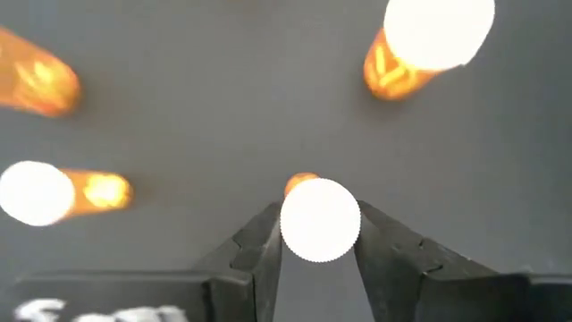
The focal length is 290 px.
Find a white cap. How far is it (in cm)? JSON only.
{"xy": [320, 215], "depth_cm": 9.3}
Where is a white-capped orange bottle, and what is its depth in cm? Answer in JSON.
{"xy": [432, 35], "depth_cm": 12.5}
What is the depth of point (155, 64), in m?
0.201
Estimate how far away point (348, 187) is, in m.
0.188
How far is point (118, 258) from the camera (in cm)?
19.0
